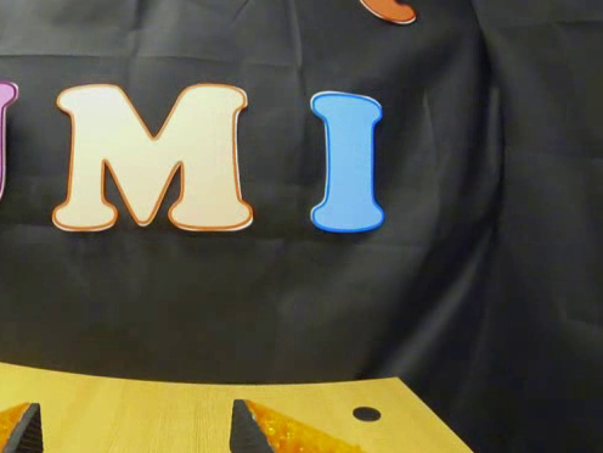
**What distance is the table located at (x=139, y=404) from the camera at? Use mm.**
589 mm

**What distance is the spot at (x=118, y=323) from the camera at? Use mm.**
693 mm

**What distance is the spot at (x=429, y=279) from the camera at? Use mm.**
915 mm

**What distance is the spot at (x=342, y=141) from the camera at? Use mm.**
831 mm

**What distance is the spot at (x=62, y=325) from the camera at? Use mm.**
653 mm

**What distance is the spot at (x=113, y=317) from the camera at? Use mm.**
689 mm

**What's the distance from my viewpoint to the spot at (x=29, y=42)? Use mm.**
608 mm

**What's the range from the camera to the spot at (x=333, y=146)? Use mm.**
825 mm

